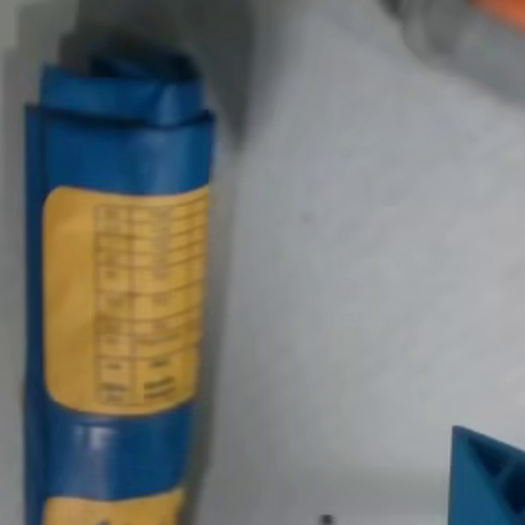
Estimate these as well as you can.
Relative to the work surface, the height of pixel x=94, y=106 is 2.7cm.
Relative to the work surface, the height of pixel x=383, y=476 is 0.0cm.
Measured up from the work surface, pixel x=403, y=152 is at 0.0cm.
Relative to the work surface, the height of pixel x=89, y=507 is 3.0cm.
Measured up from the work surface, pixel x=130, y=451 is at 3.0cm.
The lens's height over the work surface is 26.9cm.
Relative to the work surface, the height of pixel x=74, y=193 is 2.8cm.
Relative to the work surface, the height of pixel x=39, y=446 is 2.3cm.
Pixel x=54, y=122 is 2.5cm above the work surface.
